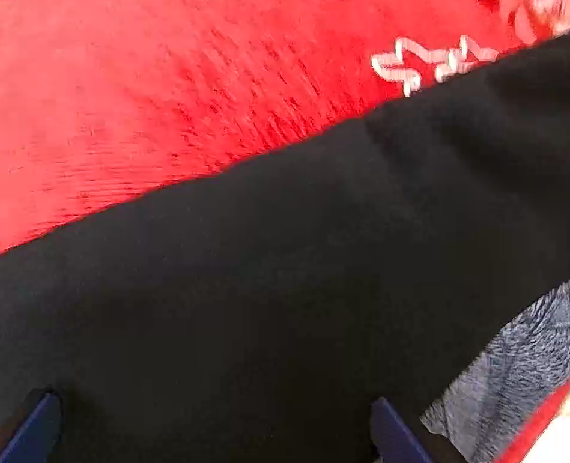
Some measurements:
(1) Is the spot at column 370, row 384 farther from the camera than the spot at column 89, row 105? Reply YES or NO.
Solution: NO
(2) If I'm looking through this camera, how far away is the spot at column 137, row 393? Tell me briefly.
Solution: Maybe 11.6 centimetres.
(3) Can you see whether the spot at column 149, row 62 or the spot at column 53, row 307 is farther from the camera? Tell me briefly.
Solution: The spot at column 149, row 62 is the farther one.
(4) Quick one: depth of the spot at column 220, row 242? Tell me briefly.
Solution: Estimated at 14.3 centimetres.
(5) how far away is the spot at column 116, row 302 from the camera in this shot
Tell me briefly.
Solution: Somewhere near 12.5 centimetres.
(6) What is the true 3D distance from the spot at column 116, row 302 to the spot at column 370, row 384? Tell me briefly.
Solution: roughly 10.4 centimetres
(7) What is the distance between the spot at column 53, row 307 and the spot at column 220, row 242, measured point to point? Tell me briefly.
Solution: approx 7.0 centimetres
